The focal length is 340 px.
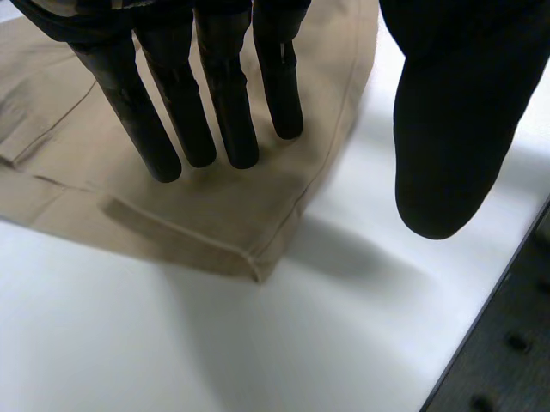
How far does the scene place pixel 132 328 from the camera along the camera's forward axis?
17.0cm

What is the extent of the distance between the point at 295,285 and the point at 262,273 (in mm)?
18

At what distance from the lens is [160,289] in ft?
0.586

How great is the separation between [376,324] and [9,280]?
0.671 ft

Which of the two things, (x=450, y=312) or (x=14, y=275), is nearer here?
(x=450, y=312)

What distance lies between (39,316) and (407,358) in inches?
7.42

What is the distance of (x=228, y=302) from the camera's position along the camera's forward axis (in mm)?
168

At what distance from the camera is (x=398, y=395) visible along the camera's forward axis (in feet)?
0.458

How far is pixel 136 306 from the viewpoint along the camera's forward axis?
0.576 ft

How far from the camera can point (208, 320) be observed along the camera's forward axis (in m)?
0.164

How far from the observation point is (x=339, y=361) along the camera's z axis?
0.487 feet

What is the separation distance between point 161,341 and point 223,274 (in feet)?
0.143

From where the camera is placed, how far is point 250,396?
0.145 m

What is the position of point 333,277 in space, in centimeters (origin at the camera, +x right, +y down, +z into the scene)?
(2.9, 3.5, 16.9)

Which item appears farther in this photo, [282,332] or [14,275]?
[14,275]

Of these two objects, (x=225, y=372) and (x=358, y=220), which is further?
(x=358, y=220)

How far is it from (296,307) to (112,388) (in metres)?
0.095

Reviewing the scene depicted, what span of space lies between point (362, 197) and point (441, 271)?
0.186 feet

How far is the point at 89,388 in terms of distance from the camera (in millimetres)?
158

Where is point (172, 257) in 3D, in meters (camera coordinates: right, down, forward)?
(-0.057, 0.027, 0.187)

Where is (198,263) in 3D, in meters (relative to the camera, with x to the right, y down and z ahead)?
(-0.042, 0.030, 0.183)
